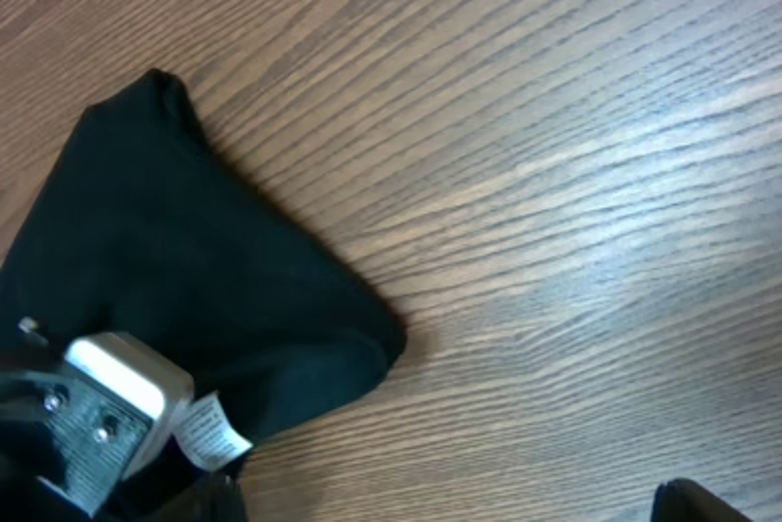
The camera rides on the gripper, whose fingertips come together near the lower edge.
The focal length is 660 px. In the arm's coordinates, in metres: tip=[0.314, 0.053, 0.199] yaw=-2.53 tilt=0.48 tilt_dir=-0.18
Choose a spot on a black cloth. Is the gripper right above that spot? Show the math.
Black cloth: pixel (158, 254)
Going straight down, the gripper lands at: (610, 311)
Gap right in the image ≈ -0.247 m
Gap up in the image ≈ 0.019 m
Image right, in the arm's axes = (cos(yaw), sin(yaw)) = (cos(-2.53), sin(-2.53)) = (-0.819, -0.574)
Image up, in the arm's axes = (-sin(yaw), cos(yaw)) = (0.574, -0.819)
Move = gap right · image right + gap up · image up = -0.247 · (-0.819, -0.574) + 0.019 · (0.574, -0.819) = (0.213, 0.126) m
Goal = tip + move = (0.314, 0.053) + (0.213, 0.126) = (0.527, 0.179) m
Distance to move = √(0.213² + 0.126²) = 0.247 m
Lined up (within 0.02 m)? 0.247 ≥ 0.02, so no
